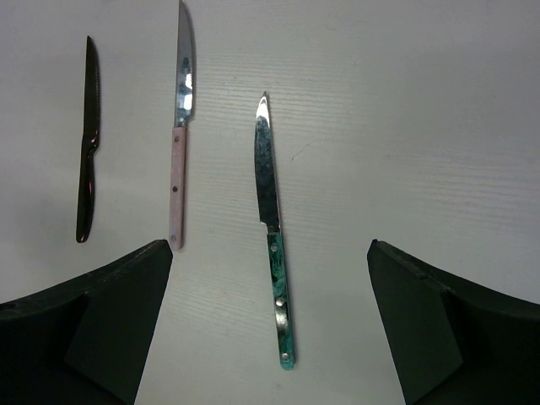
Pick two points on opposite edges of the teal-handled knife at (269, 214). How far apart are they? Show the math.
Actual size ≈ 22.4 cm
Edge pixels: (258, 105), (286, 369)
Size in pixels = √((286 − 258)² + (369 − 105)²) = 265 px
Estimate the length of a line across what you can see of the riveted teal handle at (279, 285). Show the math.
Actual size ≈ 11.5 cm
Edge pixels: (274, 232), (288, 368)
Size in pixels = √((288 − 274)² + (368 − 232)²) = 137 px
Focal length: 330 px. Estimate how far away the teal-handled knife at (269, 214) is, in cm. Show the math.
Depth = focal length × actual size ÷ size in pixels = 330 × 22.4 ÷ 265 = 27.9 cm
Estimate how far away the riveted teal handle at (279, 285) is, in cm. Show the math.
Depth = focal length × actual size ÷ size in pixels = 330 × 11.5 ÷ 137 = 27.7 cm
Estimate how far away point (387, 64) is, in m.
0.25
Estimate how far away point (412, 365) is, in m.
0.10
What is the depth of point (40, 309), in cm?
7.2
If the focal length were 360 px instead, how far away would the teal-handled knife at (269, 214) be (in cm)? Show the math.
Depth = focal length × actual size ÷ size in pixels = 360 × 22.4 ÷ 265 = 30.4 cm
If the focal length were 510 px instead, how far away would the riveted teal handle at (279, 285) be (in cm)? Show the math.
Depth = focal length × actual size ÷ size in pixels = 510 × 11.5 ÷ 137 = 42.8 cm
